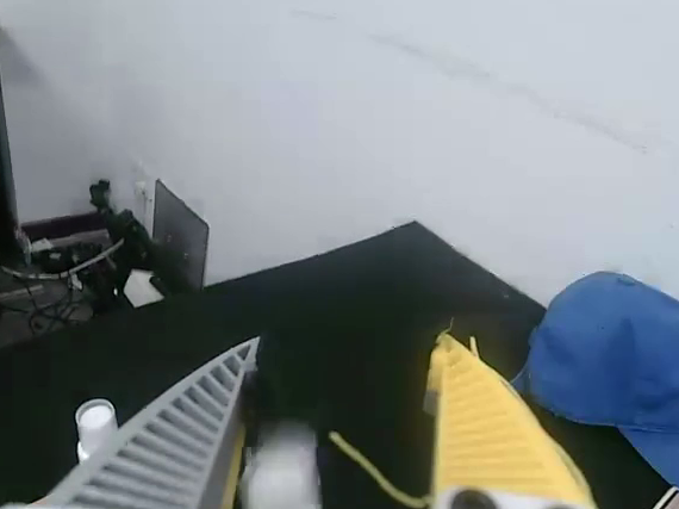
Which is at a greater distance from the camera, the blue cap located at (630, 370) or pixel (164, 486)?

the blue cap located at (630, 370)

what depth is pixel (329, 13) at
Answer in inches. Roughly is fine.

35 in

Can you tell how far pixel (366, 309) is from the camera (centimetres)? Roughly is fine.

68 cm

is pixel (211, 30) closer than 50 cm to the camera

no

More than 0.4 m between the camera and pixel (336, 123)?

yes

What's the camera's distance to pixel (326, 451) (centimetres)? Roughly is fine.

48 cm

